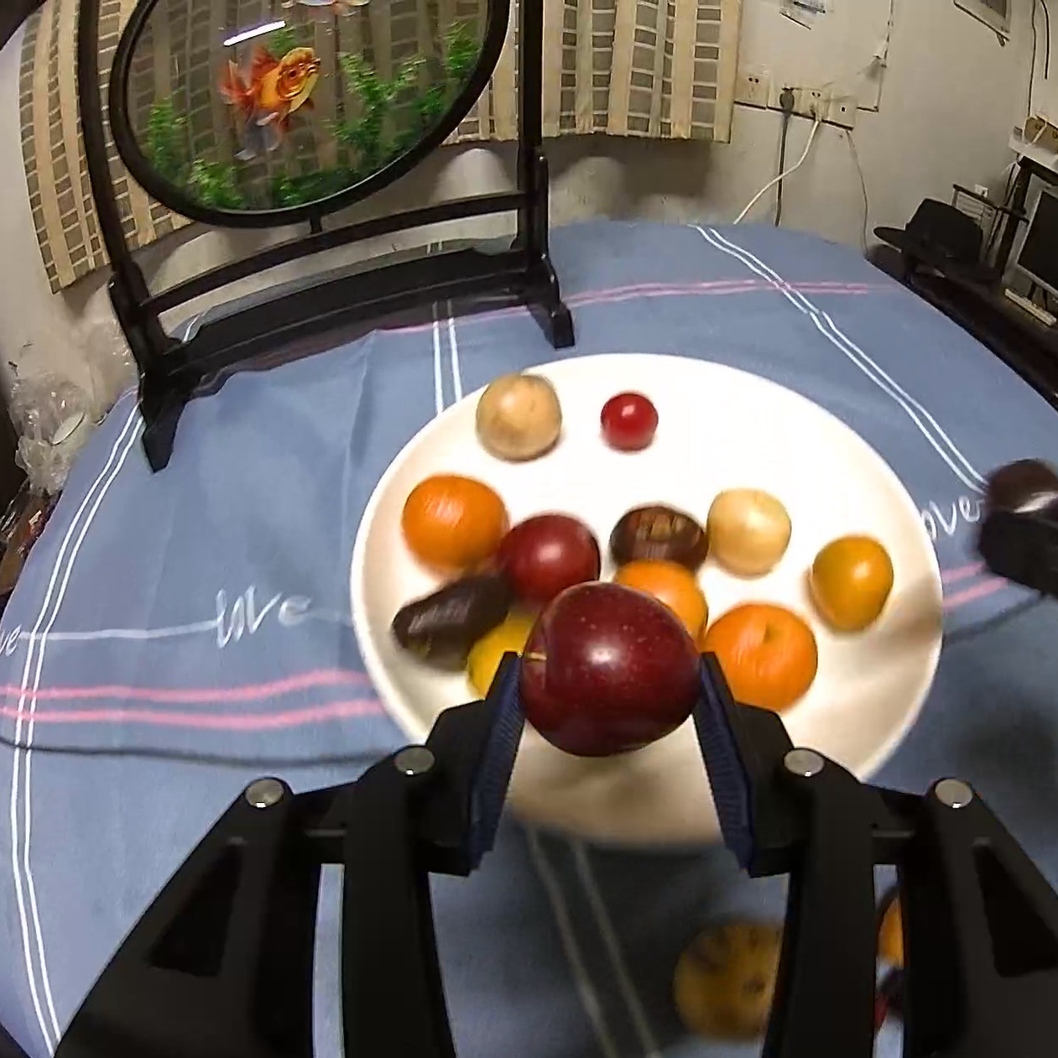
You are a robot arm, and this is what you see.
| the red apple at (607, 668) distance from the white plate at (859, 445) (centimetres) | 21.5 |
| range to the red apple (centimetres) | 9.4 |
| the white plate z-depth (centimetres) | 24.7 |
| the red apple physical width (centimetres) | 3.6 |
